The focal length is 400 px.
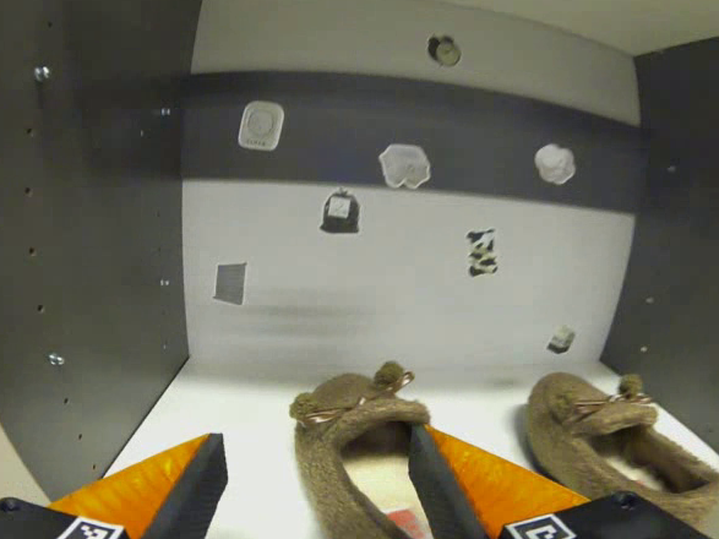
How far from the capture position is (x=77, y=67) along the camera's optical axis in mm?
146

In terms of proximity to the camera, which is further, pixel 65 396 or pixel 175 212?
pixel 175 212

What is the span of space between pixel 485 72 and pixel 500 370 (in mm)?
345

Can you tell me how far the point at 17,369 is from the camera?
0.123 meters

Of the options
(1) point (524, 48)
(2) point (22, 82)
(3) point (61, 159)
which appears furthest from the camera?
(1) point (524, 48)

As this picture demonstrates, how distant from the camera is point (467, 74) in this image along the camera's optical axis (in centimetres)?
30.1

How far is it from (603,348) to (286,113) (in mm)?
474

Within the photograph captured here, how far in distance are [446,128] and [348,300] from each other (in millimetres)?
202

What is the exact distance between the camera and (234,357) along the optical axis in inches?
14.94

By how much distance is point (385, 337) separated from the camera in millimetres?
384

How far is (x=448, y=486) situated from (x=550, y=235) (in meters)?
0.334

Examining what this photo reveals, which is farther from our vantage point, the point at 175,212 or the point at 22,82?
the point at 175,212

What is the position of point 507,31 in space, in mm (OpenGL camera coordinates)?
(146, 247, -283)

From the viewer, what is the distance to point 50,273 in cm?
15.4

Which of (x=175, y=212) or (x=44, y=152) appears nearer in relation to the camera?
(x=44, y=152)

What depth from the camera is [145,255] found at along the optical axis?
0.897 feet

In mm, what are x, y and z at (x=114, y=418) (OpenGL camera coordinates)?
(-167, -121, -217)

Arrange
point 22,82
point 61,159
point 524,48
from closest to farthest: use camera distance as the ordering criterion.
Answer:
1. point 22,82
2. point 61,159
3. point 524,48

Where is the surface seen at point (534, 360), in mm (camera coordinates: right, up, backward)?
(205, -119, -414)

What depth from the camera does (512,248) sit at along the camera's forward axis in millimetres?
370

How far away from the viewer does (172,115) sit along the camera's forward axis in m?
0.281

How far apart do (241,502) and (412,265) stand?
10.53 inches

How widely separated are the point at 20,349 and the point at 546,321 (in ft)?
1.482
